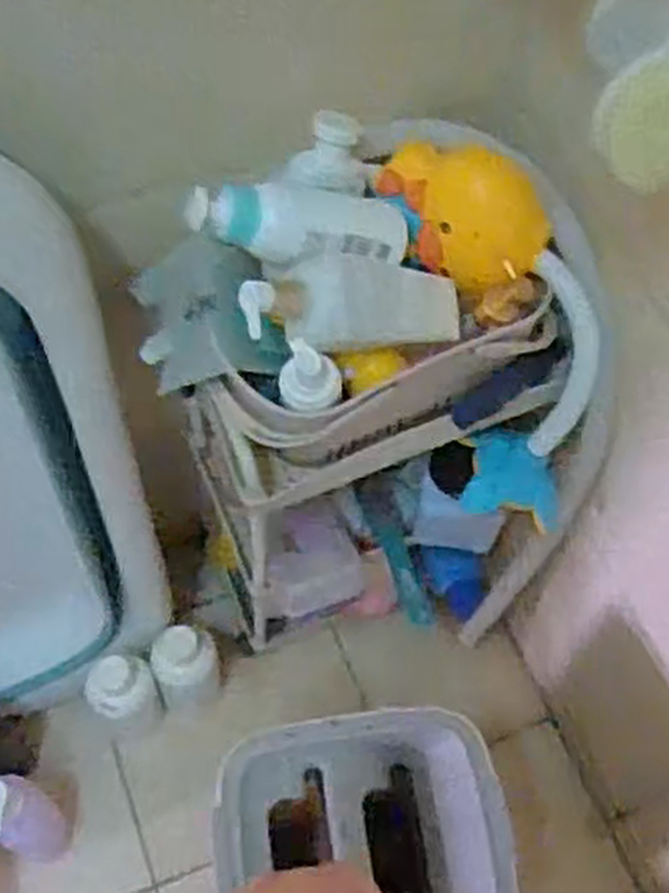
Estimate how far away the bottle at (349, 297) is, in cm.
73.7
